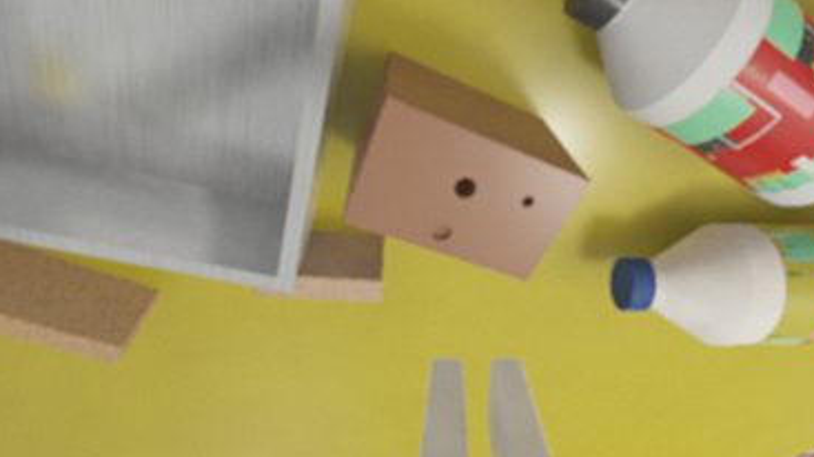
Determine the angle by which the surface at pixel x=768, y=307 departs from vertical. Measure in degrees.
74 deg.
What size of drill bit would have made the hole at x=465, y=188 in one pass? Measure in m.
0.009 m.
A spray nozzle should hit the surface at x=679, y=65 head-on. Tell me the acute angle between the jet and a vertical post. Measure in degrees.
39 deg.
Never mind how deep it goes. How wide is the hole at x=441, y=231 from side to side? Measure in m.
0.008 m.
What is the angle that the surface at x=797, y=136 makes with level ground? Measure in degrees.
10 deg.
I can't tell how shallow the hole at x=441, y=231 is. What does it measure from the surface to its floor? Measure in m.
0.003 m.
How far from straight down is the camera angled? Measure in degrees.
30 deg.
